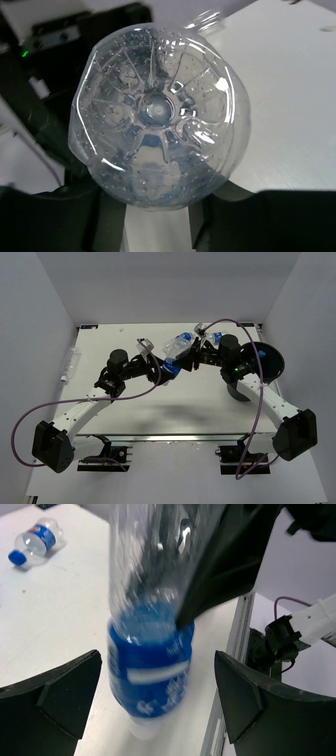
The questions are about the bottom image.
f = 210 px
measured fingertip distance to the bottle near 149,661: 1 inch
